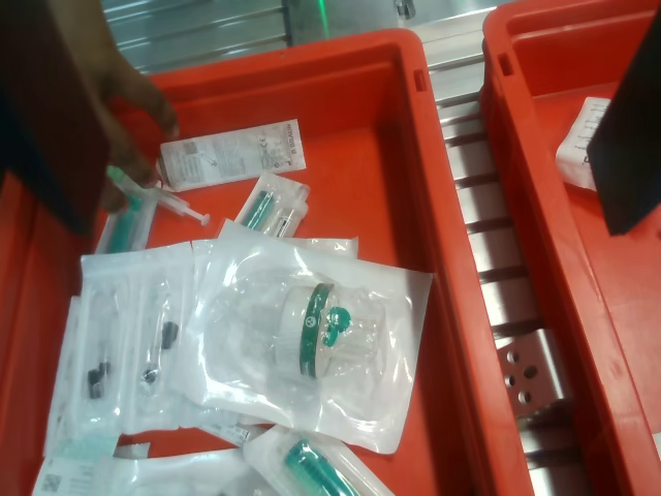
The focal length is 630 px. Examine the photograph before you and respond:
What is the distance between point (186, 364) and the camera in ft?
1.27

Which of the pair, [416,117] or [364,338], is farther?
[416,117]

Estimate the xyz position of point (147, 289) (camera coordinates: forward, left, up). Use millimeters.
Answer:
(425, 124, -33)

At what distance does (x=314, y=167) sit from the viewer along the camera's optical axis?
493 mm

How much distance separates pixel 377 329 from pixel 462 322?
5.1 cm

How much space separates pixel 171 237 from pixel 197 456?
172 millimetres

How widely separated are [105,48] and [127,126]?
8.6cm

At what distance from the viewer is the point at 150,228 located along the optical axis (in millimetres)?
489

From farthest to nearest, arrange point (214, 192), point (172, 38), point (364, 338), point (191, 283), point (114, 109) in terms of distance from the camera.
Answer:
point (172, 38) > point (214, 192) > point (114, 109) > point (191, 283) > point (364, 338)

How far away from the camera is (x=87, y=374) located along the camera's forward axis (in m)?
0.40

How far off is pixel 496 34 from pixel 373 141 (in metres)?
0.12

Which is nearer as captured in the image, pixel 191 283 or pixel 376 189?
pixel 191 283

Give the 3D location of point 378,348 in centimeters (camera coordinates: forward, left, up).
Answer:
(35.7, -2.7, -6.1)

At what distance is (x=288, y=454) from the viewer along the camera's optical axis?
1.155 feet

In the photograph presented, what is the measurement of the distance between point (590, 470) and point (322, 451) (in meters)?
0.15

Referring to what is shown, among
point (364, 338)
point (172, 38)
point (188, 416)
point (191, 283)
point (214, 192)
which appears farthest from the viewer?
point (172, 38)

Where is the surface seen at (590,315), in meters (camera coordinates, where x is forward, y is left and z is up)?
(0.318, -0.130, -0.037)

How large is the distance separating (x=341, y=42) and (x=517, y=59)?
0.13 metres

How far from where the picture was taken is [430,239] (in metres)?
0.39

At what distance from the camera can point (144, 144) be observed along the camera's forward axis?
489mm

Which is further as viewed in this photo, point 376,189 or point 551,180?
point 376,189

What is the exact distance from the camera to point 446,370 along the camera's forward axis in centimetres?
39.2

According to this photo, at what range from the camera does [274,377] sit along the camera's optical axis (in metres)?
0.38
